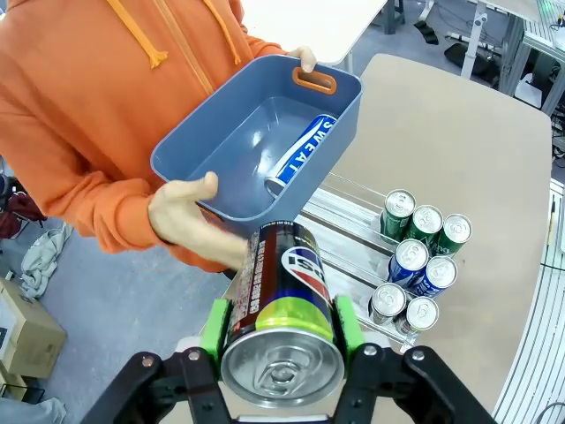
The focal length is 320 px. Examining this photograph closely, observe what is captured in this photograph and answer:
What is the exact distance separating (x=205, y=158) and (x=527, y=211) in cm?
70.3

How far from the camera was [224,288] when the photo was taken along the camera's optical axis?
1.578 meters

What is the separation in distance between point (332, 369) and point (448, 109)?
837 millimetres

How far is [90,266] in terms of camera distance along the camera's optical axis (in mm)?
1769

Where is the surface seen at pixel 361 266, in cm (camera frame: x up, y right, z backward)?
(-10.2, 15.1, -60.2)

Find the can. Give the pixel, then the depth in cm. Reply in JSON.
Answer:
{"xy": [283, 283], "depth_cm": 13.3}

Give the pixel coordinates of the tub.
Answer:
[350,107]

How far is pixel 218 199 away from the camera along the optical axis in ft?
1.515

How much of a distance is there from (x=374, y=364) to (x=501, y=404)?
0.741 m

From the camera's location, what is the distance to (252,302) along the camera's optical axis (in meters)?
0.127

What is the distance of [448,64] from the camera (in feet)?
6.788

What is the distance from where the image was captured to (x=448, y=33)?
226.0 centimetres

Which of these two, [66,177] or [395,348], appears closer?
[66,177]

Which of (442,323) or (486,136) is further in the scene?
(486,136)

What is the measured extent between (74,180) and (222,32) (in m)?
0.342

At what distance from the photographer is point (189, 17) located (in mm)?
416

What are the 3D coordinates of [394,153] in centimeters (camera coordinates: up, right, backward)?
(14.4, 26.1, -71.3)

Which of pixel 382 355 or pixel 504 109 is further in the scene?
pixel 504 109

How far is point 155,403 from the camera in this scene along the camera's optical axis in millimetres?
93
